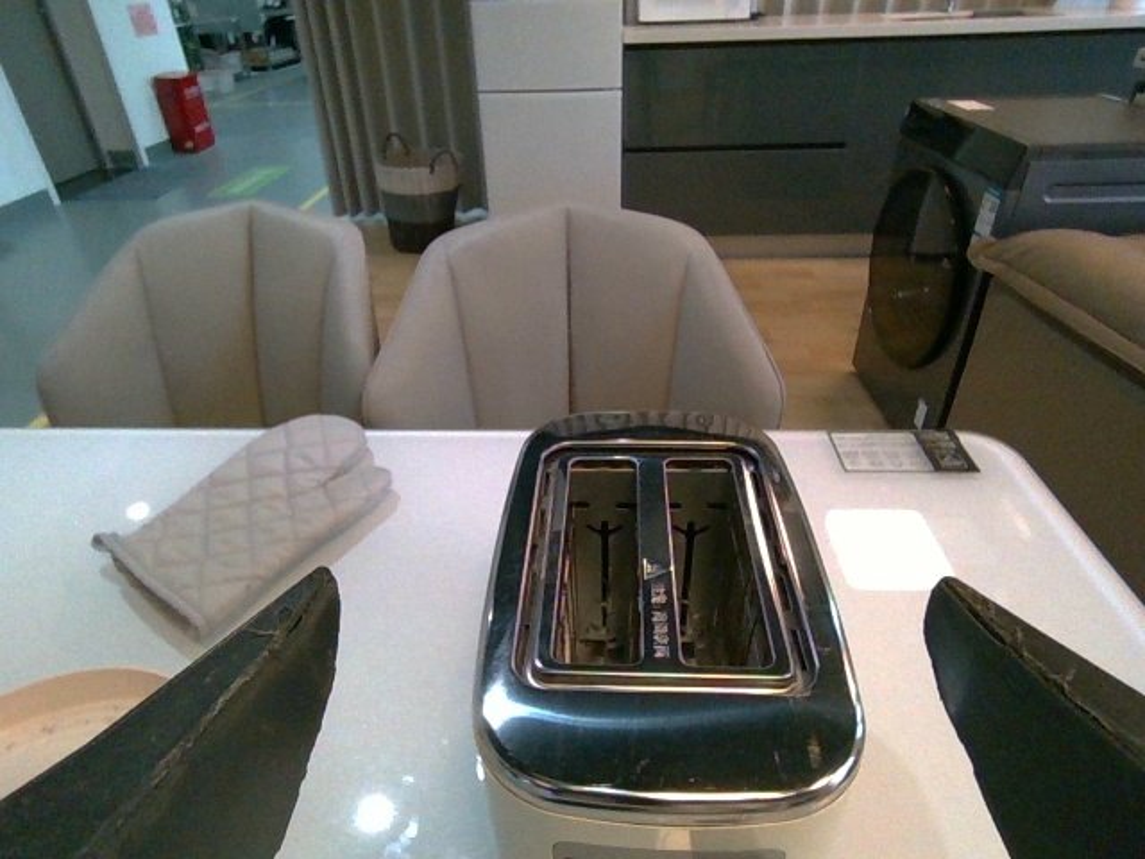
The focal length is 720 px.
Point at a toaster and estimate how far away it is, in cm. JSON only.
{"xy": [670, 711], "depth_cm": 26.3}
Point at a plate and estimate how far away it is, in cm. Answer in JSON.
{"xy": [49, 716], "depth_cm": 46.8}
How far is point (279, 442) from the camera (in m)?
0.71
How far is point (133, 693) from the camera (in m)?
0.48
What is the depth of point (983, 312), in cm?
162.3
